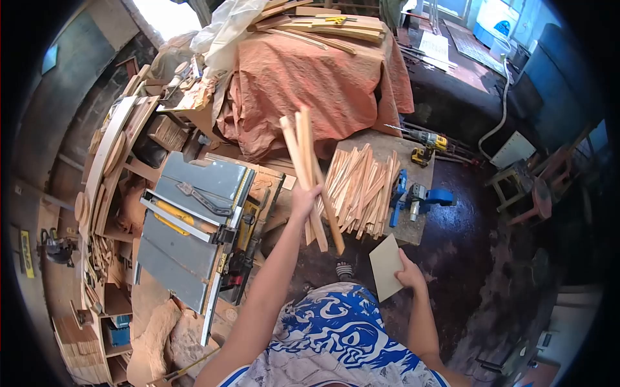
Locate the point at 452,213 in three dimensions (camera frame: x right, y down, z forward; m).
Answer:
(1.271, 0.098, 1.474)

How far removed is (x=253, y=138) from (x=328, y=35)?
82.9cm

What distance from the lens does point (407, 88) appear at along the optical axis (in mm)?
1073

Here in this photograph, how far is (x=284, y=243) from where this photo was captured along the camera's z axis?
462mm

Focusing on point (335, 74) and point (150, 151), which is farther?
point (150, 151)

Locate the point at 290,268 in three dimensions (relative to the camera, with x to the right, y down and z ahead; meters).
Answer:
(-0.050, 0.152, 0.442)

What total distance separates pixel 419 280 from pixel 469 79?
2.02 metres

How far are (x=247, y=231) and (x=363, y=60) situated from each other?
0.99 m

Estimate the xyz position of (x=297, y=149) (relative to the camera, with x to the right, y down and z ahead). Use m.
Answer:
(-0.041, -0.146, 0.530)

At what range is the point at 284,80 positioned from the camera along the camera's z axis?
0.83m

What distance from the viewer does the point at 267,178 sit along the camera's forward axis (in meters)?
1.13

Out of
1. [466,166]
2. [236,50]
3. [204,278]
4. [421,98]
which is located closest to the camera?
[204,278]

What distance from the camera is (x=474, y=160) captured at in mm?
1466

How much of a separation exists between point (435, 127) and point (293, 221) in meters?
1.86

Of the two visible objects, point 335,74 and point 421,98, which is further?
point 421,98

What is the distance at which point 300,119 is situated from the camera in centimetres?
51.3

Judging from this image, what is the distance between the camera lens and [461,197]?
1.52 m

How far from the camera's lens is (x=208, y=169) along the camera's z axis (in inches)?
32.48

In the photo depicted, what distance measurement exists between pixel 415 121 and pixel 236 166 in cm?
174.0

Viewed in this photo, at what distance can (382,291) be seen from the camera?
0.60 metres

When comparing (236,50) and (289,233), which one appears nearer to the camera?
(289,233)

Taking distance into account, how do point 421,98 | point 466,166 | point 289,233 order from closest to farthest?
point 289,233, point 421,98, point 466,166

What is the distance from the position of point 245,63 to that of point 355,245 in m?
1.45
